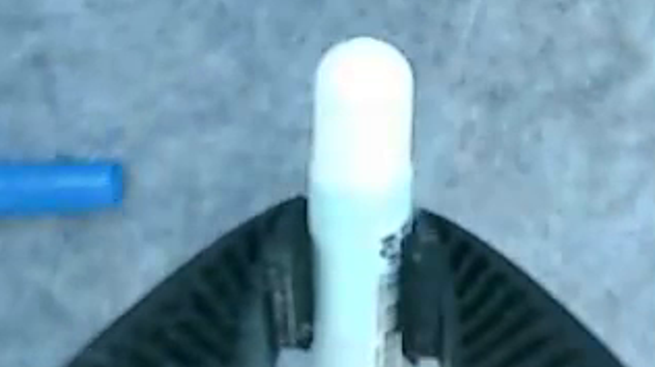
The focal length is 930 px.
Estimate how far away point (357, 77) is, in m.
0.121
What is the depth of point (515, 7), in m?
0.160
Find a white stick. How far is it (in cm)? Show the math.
Location: (361, 206)
Edge pixels: (315, 292), (396, 292)
Size in the image = 396 - 315 = 81 px
Real size ≈ 1.1 cm
Depth = focal length × real size / size in the image = 930 × 1.1 / 81 = 12.6 cm
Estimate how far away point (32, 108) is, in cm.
17.0
